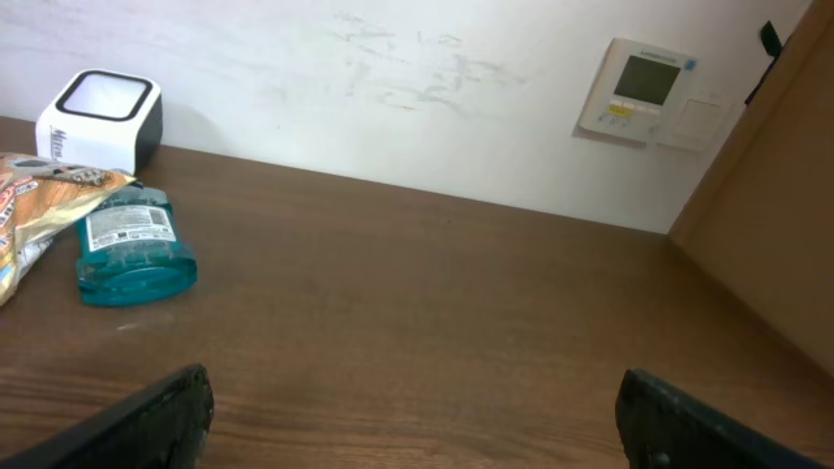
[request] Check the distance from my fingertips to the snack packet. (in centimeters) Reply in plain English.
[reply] I'd put it at 35.4 cm.
